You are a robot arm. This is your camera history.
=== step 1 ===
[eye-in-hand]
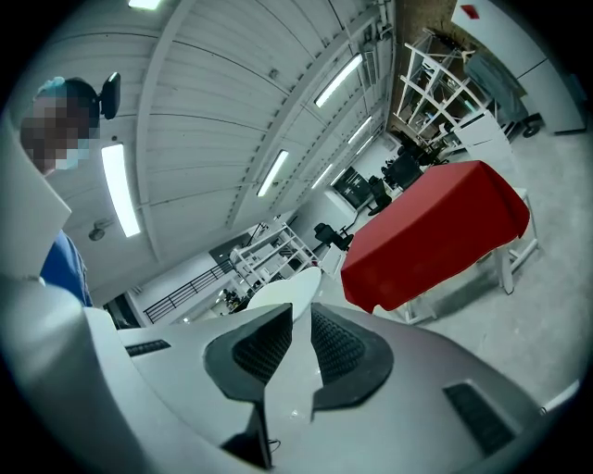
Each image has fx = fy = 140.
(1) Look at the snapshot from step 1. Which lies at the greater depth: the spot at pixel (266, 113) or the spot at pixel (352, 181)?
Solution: spot at pixel (352, 181)
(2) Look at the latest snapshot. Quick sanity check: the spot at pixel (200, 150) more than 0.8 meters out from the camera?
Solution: yes
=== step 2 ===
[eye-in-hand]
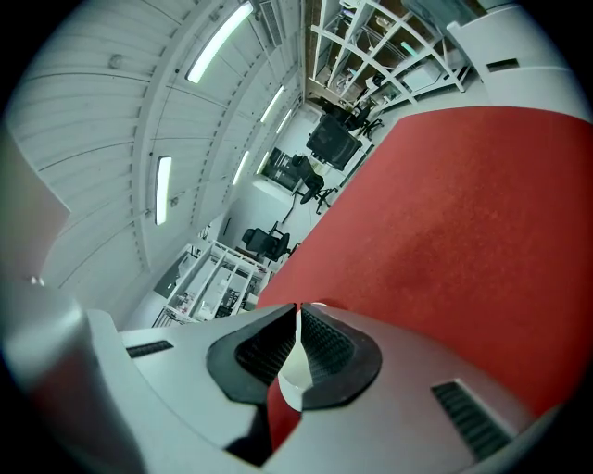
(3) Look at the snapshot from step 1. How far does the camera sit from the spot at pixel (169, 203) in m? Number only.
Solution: 1.64
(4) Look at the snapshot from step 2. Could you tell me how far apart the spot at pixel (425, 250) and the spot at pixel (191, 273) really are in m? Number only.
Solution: 3.36
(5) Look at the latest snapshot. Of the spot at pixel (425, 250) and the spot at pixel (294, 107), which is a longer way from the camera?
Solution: spot at pixel (294, 107)
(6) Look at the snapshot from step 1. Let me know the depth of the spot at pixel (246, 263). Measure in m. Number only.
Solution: 2.69
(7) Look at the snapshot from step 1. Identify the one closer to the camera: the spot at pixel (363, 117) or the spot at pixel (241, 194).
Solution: spot at pixel (241, 194)
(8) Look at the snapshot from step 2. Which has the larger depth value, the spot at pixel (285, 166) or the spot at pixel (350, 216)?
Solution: spot at pixel (285, 166)
